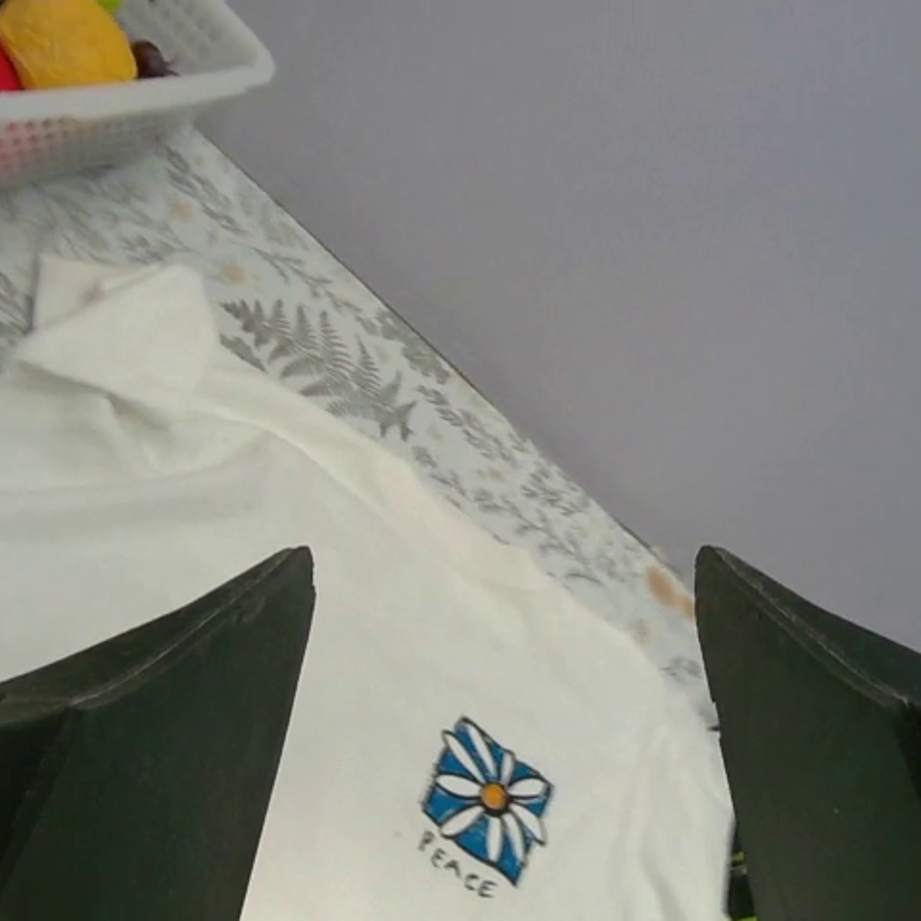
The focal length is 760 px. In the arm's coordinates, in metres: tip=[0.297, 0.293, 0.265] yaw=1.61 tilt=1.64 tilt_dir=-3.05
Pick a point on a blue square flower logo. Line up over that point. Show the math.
Blue square flower logo: at (484, 801)
Where the gripper would land: (110, 876)
Offset right in the picture ~ 0.181 m
Offset up in the picture ~ 0.075 m
Picture right, in the arm's axes = (cos(yaw), sin(yaw)) = (cos(1.61), sin(1.61)) = (-0.039, 0.999)
Picture up, in the arm's axes = (-sin(yaw), cos(yaw)) = (-0.999, -0.039)
Move = offset right * picture right + offset up * picture up = 0.181 * (-0.039, 0.999) + 0.075 * (-0.999, -0.039) = (-0.082, 0.178) m
New position = tip + move = (0.297, 0.293) + (-0.082, 0.178) = (0.215, 0.471) m
Distance to move = sqrt((-0.082)**2 + 0.178**2) = 0.196 m
Lined up before moving (within 0.02 m)? 0.196 >= 0.02, so no
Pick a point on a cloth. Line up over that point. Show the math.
Cloth: at (494, 762)
Where the gripper would land: (110, 876)
Offset right in the picture ~ 0.188 m
Offset up in the picture ~ 0.100 m
Picture right, in the arm's axes = (cos(yaw), sin(yaw)) = (cos(1.61), sin(1.61)) = (-0.039, 0.999)
Picture up, in the arm's axes = (-sin(yaw), cos(yaw)) = (-0.999, -0.039)
Move = offset right * picture right + offset up * picture up = 0.188 * (-0.039, 0.999) + 0.100 * (-0.999, -0.039) = (-0.107, 0.184) m
New position = tip + move = (0.297, 0.293) + (-0.107, 0.184) = (0.190, 0.477) m
Distance to move = sqrt((-0.107)**2 + 0.184**2) = 0.213 m
Lined up before moving (within 0.02 m)? 0.213 >= 0.02, so no
